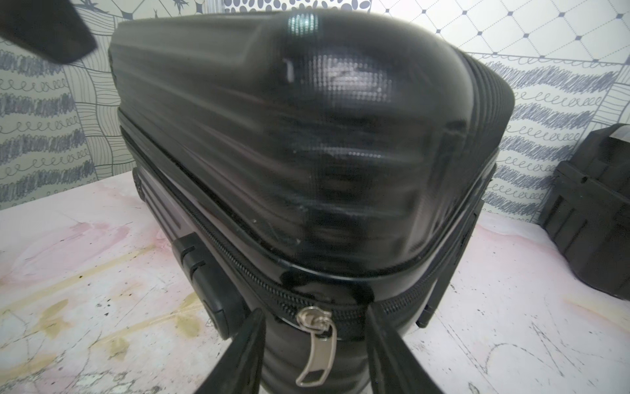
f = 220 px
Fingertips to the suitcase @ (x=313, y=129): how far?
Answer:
7.4 centimeters
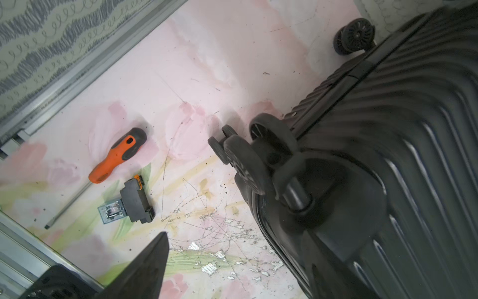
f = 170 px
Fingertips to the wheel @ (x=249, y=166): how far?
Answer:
4.6 centimeters
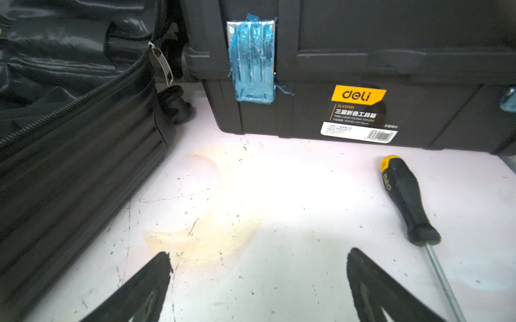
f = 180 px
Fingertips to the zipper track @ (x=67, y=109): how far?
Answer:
15.9 centimeters
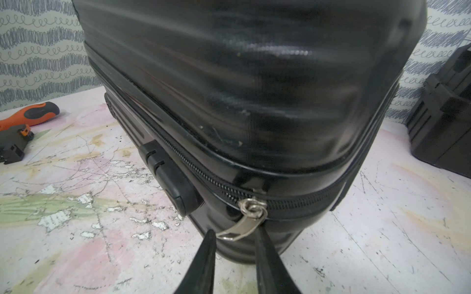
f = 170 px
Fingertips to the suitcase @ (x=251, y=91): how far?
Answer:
7.7 centimeters
